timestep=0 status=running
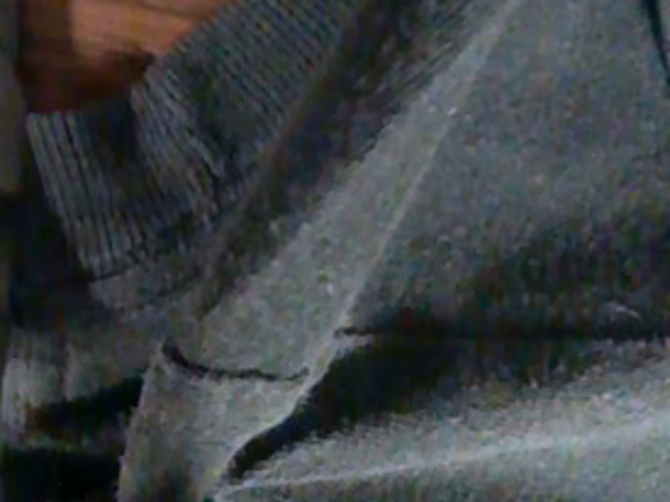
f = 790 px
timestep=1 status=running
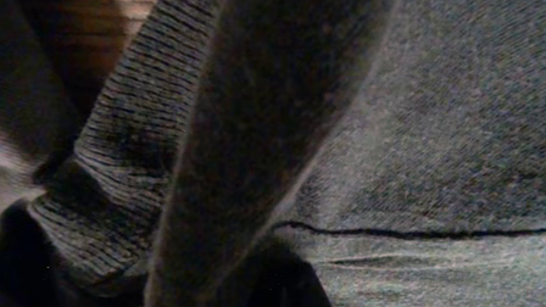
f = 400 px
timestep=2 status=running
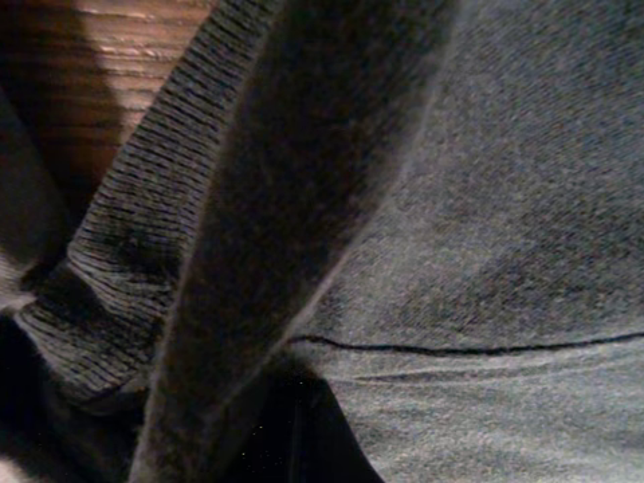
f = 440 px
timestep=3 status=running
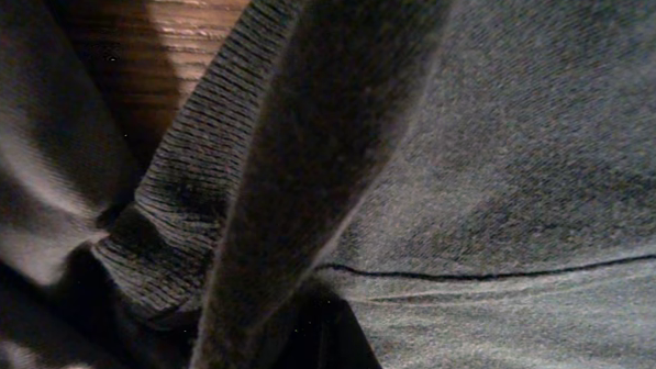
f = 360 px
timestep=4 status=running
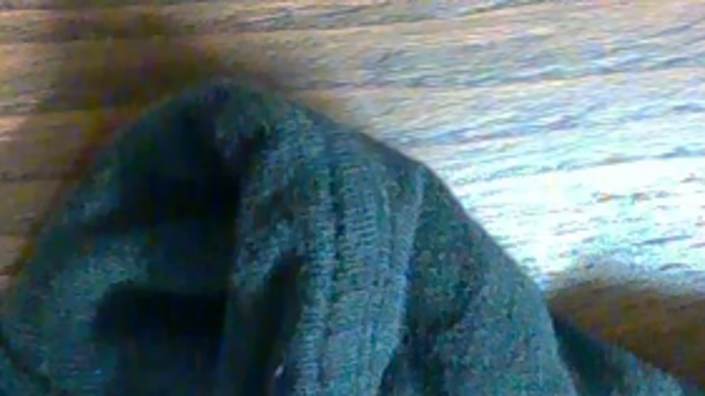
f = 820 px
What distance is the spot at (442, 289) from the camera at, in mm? 100 millimetres
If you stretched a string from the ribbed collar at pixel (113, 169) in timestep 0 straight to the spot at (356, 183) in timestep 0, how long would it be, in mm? 30 millimetres
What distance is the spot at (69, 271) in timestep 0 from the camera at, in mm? 96 millimetres
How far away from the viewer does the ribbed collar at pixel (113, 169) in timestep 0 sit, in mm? 96 millimetres
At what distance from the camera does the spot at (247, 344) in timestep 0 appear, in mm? 98 millimetres
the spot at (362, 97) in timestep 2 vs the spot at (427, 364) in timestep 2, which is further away the spot at (427, 364) in timestep 2
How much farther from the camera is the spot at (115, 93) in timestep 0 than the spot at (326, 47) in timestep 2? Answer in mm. 34 millimetres
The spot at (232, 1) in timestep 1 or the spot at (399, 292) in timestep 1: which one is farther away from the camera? the spot at (399, 292) in timestep 1
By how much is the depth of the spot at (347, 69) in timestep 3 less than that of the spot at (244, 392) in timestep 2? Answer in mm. 23 millimetres
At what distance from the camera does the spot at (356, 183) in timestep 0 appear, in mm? 98 millimetres
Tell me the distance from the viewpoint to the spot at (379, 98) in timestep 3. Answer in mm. 65 millimetres
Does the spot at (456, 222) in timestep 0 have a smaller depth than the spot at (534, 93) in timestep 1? no
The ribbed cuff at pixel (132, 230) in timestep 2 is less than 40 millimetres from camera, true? no
